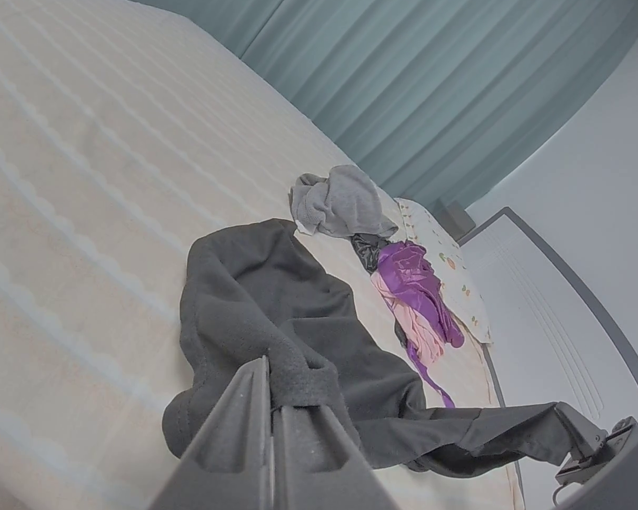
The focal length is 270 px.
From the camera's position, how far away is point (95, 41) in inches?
13.38

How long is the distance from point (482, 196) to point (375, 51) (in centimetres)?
109.6

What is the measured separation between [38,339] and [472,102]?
1.885m

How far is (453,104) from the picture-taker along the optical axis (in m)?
1.369

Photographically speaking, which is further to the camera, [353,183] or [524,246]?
[524,246]

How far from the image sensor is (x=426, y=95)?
1362mm

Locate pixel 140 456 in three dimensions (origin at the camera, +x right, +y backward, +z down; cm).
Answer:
(-11.8, -14.4, 14.9)

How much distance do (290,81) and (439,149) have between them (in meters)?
0.978

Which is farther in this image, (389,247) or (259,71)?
(259,71)

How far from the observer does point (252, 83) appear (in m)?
0.940

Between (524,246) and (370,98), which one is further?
(370,98)

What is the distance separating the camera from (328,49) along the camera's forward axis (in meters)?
1.279

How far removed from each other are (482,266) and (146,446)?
1412mm

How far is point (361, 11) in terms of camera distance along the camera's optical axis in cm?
114.6

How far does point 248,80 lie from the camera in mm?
936

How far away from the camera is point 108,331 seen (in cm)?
17.4

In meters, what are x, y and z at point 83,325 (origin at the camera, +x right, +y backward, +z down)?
(-0.177, -0.160, 0.060)

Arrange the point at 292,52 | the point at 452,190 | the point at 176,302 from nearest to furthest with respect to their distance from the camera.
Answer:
the point at 176,302 < the point at 292,52 < the point at 452,190

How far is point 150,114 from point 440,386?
768 millimetres

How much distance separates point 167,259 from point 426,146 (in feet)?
5.409

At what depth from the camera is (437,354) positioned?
568 millimetres

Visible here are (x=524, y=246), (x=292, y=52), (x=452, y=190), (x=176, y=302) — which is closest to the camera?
(x=176, y=302)

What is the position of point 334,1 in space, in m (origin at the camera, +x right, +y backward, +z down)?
(0.142, -1.125, -1.365)
